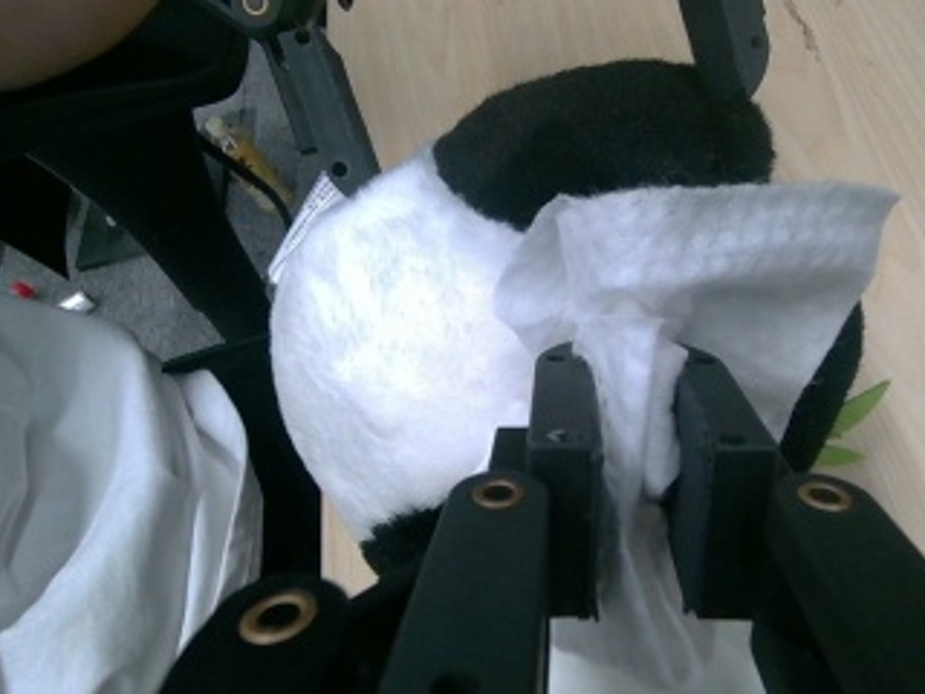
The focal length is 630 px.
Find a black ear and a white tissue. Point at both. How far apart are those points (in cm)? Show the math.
Black ear: pixel (617, 125), depth ≈ 14.4 cm
White tissue: pixel (729, 267), depth ≈ 9.8 cm
Difference across the image ≈ 4.0 cm
Depth difference = 14.4 - 9.8 = 4.6 cm
Straight-line distance = √(difference across the image² + depth difference²) = √(4.0² + 4.6²) = 6.1 cm
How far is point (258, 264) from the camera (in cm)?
116.8
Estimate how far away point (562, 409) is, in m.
0.084
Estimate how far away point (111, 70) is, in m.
0.327
